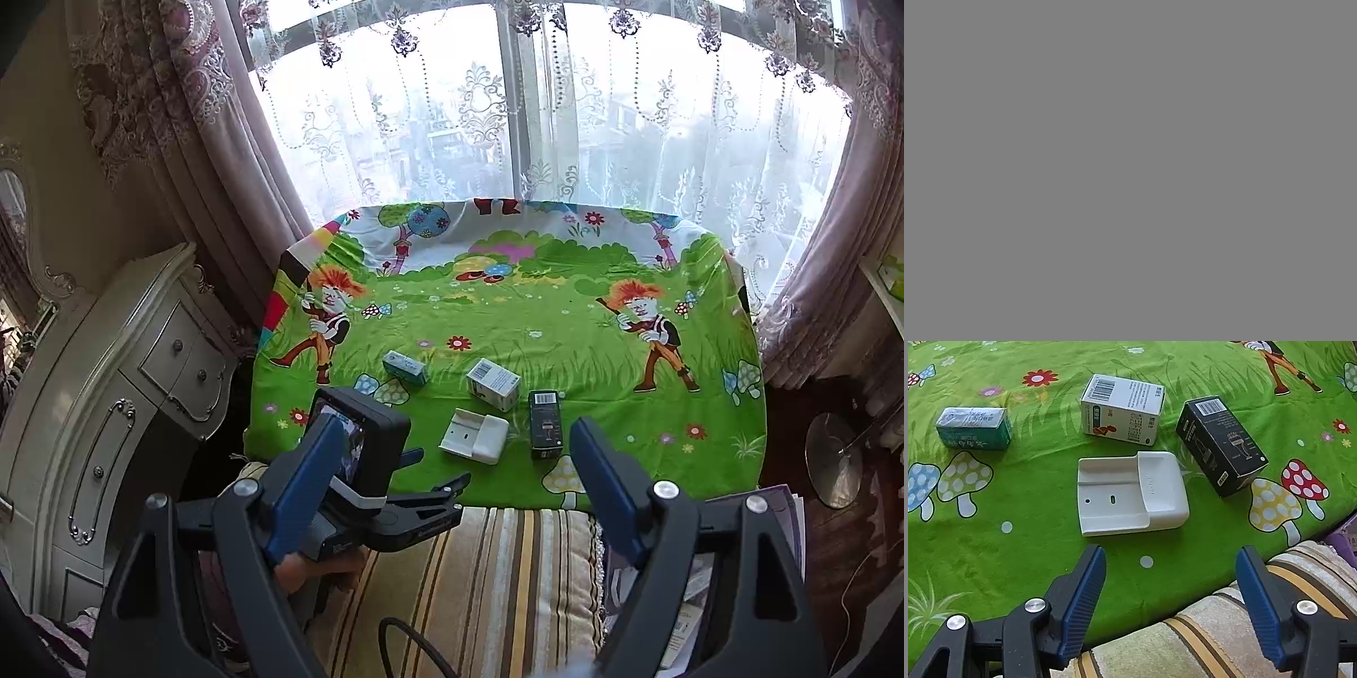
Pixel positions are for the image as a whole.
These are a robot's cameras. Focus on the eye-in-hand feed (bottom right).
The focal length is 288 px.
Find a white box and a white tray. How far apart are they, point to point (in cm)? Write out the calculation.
White box: pixel (1122, 410), depth ~ 22.7 cm
White tray: pixel (1130, 493), depth ~ 23.2 cm
Difference in the image plane ~ 6.7 cm
Depth difference = 23.2 - 22.7 = 0.5 cm
Straight-line distance = sqrt(difference in the image plane**2 + depth difference**2) = sqrt(6.7**2 + 0.5**2) = 6.7 cm
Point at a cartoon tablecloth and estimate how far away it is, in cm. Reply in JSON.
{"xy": [998, 540], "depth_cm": 18.6}
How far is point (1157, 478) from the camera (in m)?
0.218
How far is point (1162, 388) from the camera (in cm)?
24.7
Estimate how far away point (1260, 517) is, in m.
0.249
